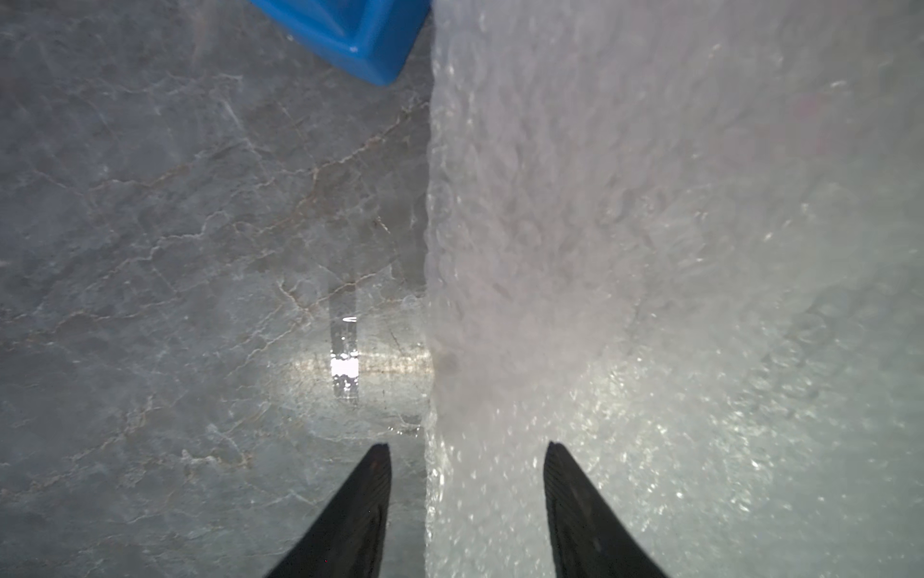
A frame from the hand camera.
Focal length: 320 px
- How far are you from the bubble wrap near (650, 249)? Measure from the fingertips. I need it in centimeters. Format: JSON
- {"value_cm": 9.5}
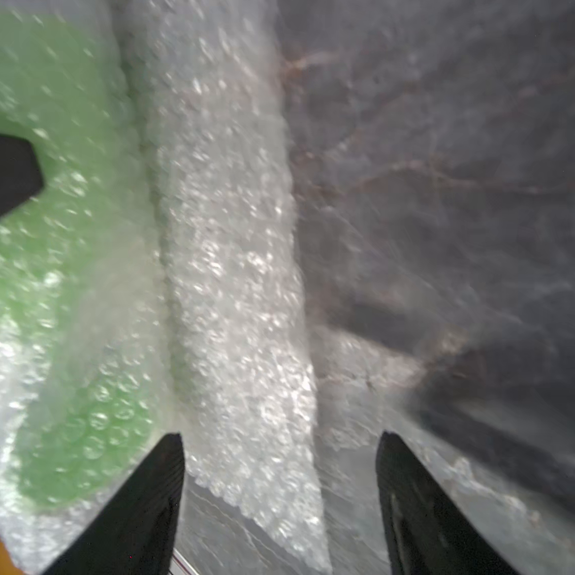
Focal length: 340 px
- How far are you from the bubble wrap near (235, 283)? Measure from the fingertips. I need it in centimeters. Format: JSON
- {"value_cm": 6.3}
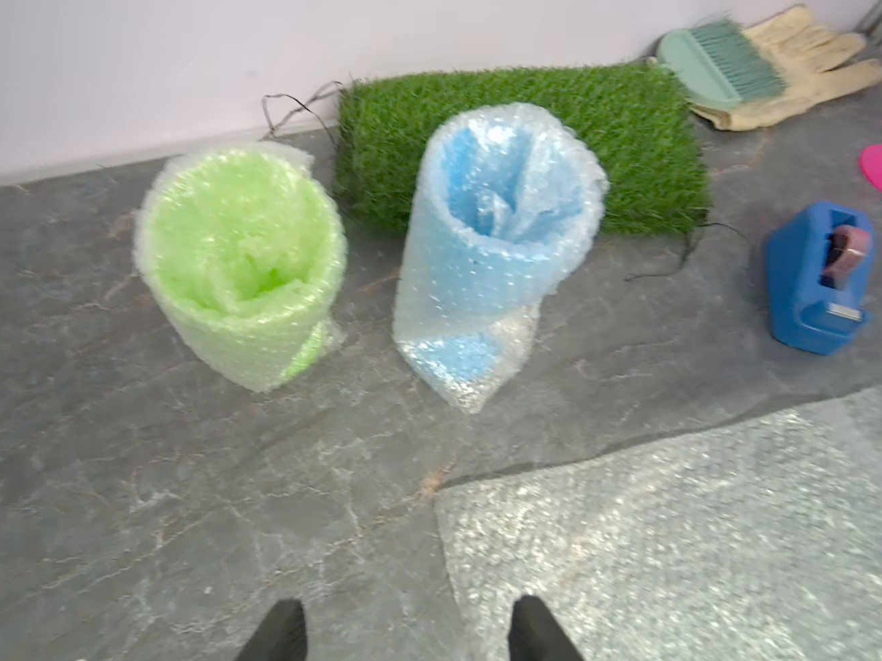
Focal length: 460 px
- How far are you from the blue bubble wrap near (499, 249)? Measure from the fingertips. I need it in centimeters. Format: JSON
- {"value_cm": 16.1}
